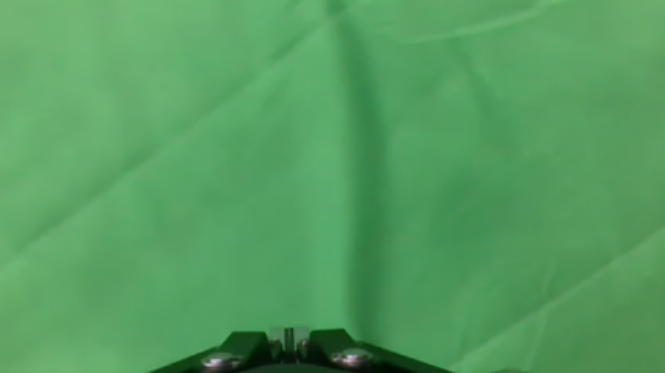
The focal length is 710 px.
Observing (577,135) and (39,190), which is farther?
(39,190)

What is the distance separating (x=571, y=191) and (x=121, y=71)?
0.230 metres

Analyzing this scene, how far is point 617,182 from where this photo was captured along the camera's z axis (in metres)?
0.341

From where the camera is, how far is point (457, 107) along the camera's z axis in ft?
1.128

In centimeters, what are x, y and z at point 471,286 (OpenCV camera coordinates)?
(6.7, 4.8, 35.0)

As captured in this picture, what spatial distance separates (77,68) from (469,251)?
0.218 metres

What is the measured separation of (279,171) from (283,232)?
31 millimetres

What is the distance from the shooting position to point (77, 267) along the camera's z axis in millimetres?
365

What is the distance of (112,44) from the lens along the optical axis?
1.165 ft

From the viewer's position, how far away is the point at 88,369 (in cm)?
36.9

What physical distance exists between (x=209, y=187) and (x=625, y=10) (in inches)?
8.52

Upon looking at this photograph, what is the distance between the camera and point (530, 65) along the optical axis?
34.0 centimetres

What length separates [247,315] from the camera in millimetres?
360

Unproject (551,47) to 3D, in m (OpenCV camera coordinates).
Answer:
(0.103, -0.066, 0.338)

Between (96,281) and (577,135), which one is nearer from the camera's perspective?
(577,135)

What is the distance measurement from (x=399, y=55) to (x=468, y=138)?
5.2 centimetres

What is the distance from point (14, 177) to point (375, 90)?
0.193 meters

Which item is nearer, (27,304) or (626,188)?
(626,188)

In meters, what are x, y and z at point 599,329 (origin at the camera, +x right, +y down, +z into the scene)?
(0.126, 0.067, 0.347)

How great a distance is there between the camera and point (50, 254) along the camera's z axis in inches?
14.41

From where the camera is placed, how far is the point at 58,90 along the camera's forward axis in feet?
1.178
